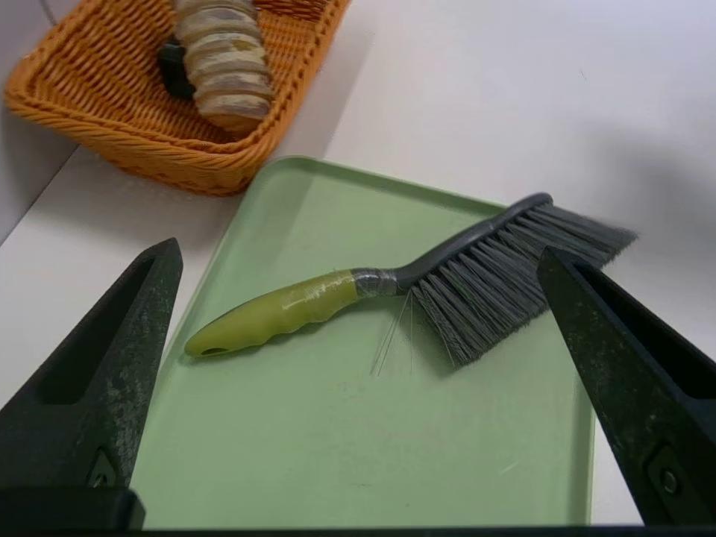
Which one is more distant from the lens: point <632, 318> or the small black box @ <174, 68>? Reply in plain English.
The small black box @ <174, 68> is the farther one.
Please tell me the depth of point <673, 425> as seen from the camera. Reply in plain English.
Estimated at 7.8 centimeters.
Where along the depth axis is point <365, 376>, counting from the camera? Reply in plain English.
31.5 centimeters, roughly.
